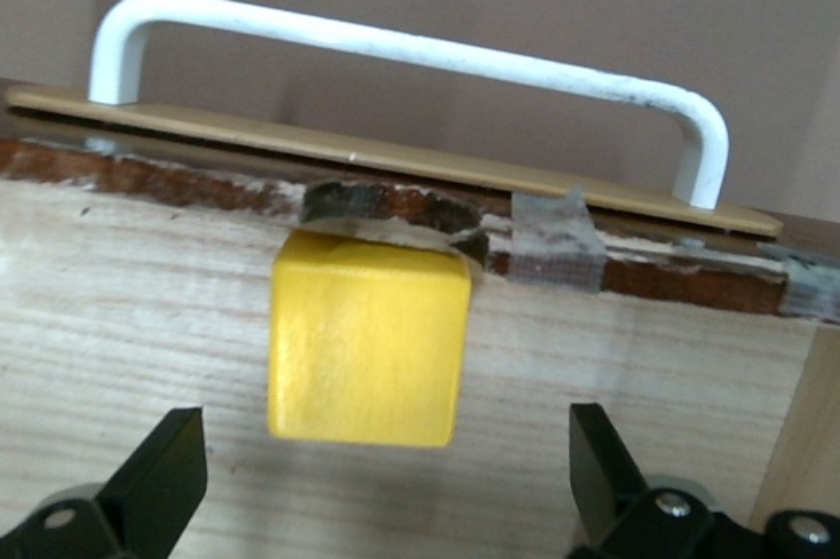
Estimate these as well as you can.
Input: What's the grasp width for the block? Give it in centimetres.
Output: 4.7
Input: Looking at this photo, what's the depth of the handle? Give it in centimetres.
Output: 15.0
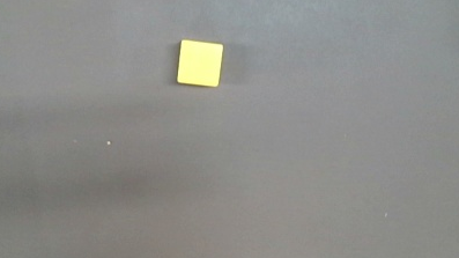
Input: Looking at this photo, what's the depth of the block? Give it in centimetres.
Output: 53.5
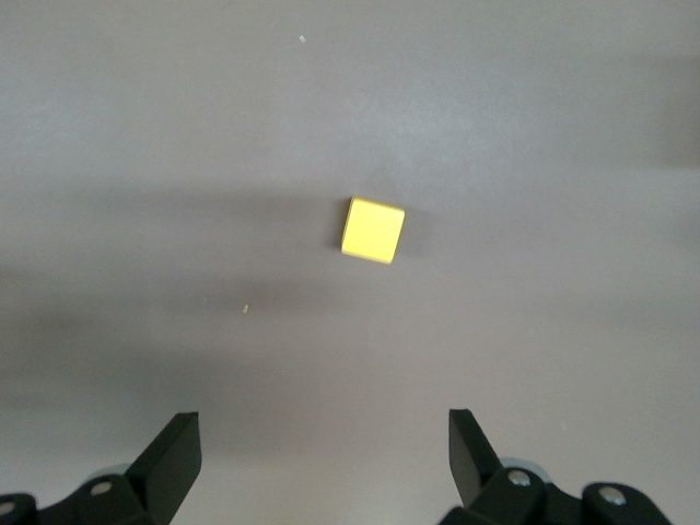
Input: Looking at this photo, what's the depth of the block? Give it in centimetres.
Output: 39.2
